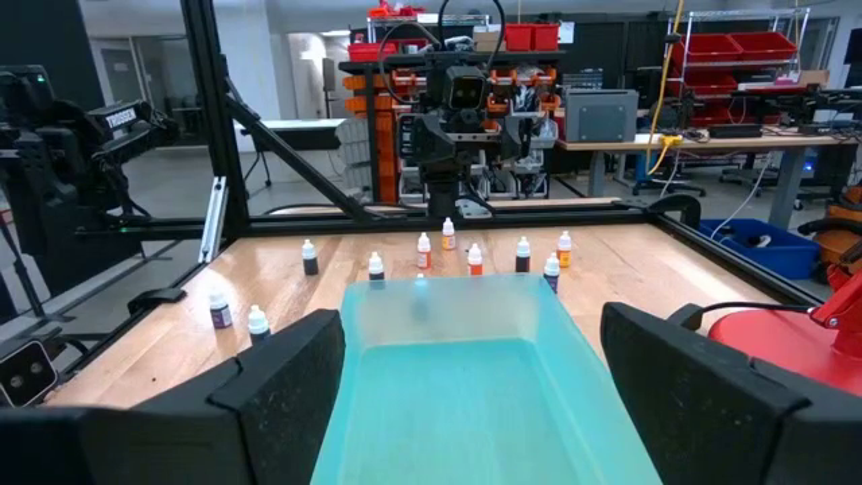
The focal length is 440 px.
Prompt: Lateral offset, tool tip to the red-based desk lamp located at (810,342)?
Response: right by 29.7cm

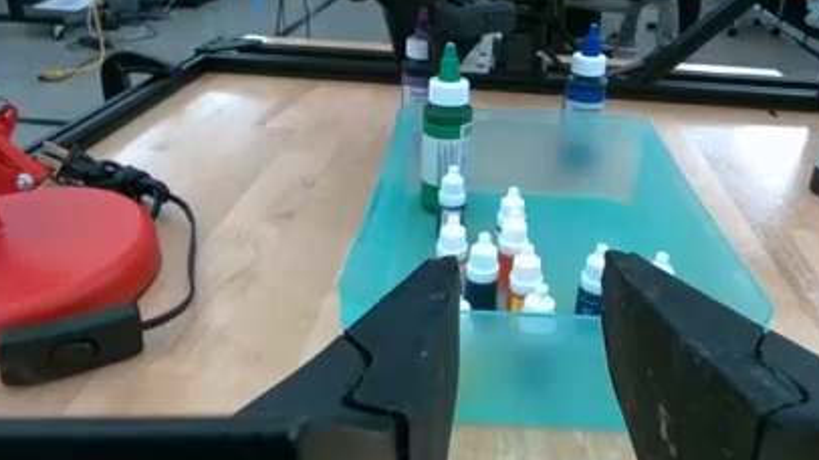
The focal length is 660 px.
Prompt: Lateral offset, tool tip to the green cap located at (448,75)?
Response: left by 2.2cm

